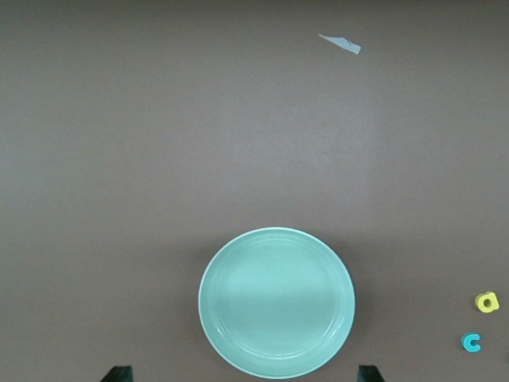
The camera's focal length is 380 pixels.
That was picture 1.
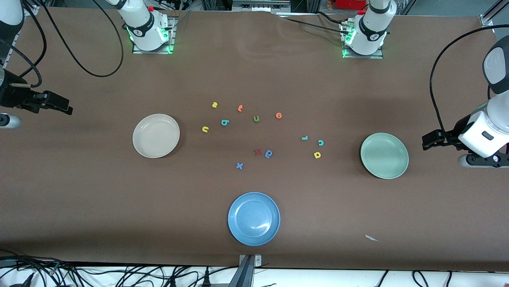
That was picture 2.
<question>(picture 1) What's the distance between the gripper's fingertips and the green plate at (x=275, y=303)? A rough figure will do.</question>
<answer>About 338 mm from the green plate at (x=275, y=303).</answer>
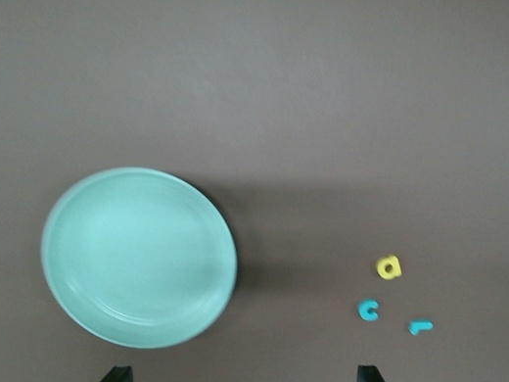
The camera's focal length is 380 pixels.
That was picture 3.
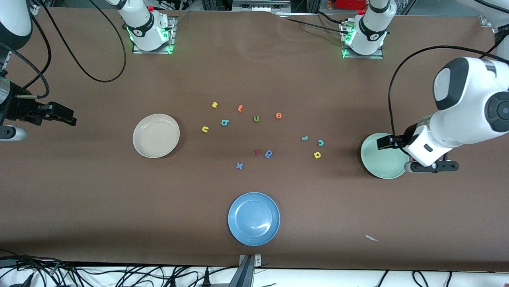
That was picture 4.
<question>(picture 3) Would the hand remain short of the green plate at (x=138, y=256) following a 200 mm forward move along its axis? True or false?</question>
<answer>True.</answer>
